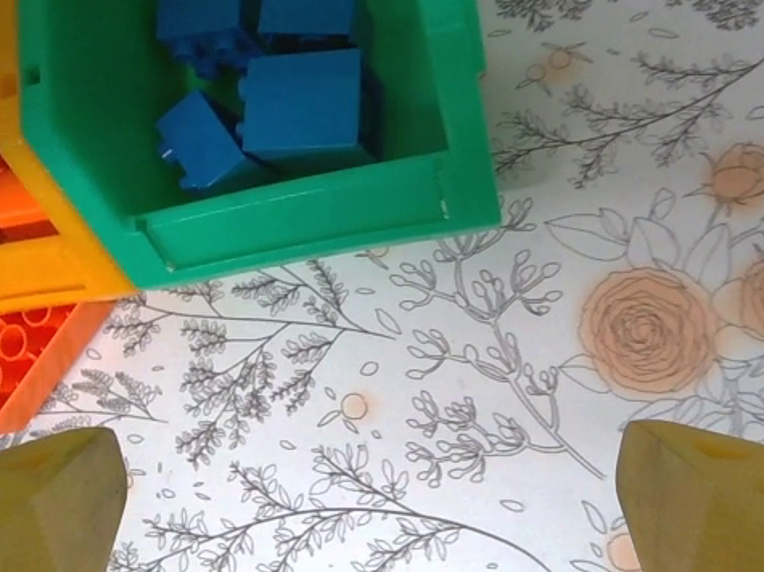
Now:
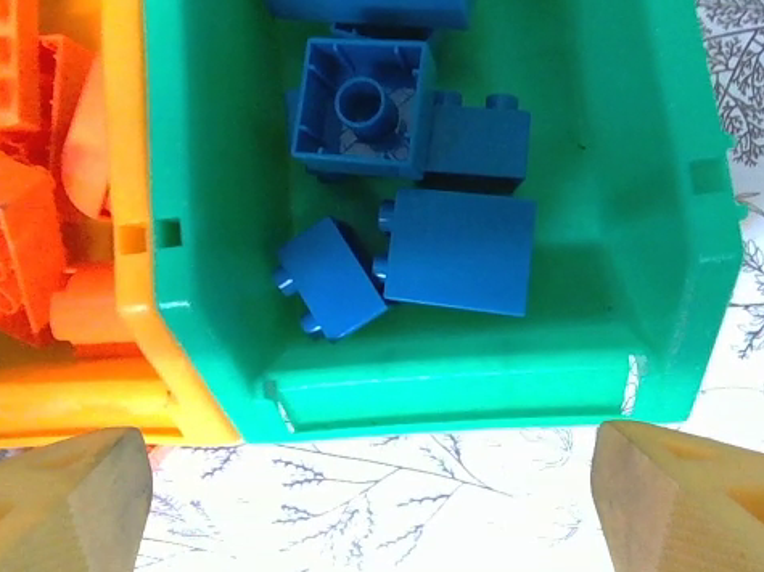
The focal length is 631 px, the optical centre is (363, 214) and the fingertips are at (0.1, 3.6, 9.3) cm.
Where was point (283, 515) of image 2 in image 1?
[193, 377]
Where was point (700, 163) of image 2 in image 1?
out of view
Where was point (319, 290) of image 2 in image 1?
[189, 149]
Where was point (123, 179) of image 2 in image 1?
[0, 40]
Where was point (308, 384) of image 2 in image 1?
[173, 220]
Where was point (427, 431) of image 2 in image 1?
[285, 259]
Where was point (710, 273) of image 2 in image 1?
[444, 44]
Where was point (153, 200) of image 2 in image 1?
[21, 52]
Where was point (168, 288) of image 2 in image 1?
[32, 119]
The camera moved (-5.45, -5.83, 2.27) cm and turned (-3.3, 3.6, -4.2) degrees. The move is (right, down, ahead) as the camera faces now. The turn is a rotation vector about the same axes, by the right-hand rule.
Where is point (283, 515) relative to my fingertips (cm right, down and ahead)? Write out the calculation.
Match in image 1: (193, 377)
Lens distortion: small
Without the rotation = (193, 377) rotated by (3.3, -3.6, 4.2) degrees = (142, 327)
Disparity in y = 327 - 515 = -188 px
Pixels from centre = 327 - 214 = 113 px
Depth = (focal length * move down - pixels from centre * move ahead) / disparity = (631 * (-5.83) - 113 * 2.27) / (-188) = (-3678.73 - 256.51) / (-188) = -3935.24 / (-188) = 20.9 cm
Right of the camera = (x - centre x) * depth / focal length = (283 - 363) * 20.9 / 631 = -2.6 cm
Down from the camera = (y - centre y) * depth / focal length = (515 - 214) * 20.9 / 631 = 10.0 cm
Offset = (right, down, depth) - fingertips = (-2.6, 10.0, 20.9) - (0.1, 3.6, 9.3) = (-2.7, 6.4, 11.6) cm
Between the fingers? no
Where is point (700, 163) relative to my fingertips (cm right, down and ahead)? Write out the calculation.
Match in image 1: out of view, so can't triangulate
Depth: about 12.1 cm
Right of the camera = (x - centre x) * depth / focal length = (700 - 363) * 12.1 / 631 = 6.5 cm
Down from the camera = (y - centre y) * depth / focal length = (163 - 214) * 12.1 / 631 = -1.0 cm
Offset = (right, down, depth) - fingertips = (6.5, -1.0, 12.1) - (0.1, 3.6, 9.3) = (6.4, -4.6, 2.8) cm
Between the fingers? no
